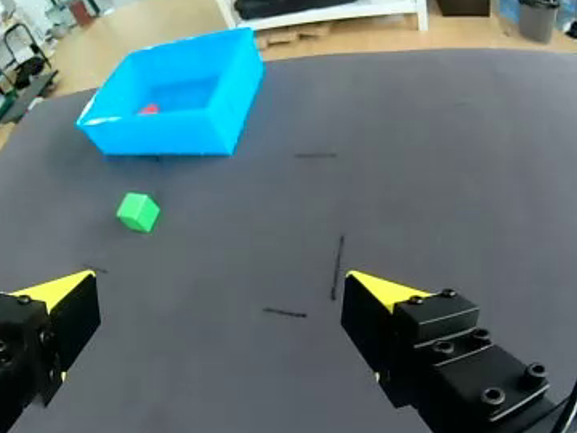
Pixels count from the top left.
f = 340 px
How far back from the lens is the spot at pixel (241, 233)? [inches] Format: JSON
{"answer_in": 12.7}
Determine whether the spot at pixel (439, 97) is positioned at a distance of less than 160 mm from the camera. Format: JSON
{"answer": false}
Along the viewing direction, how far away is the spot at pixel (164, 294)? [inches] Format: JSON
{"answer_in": 12.0}
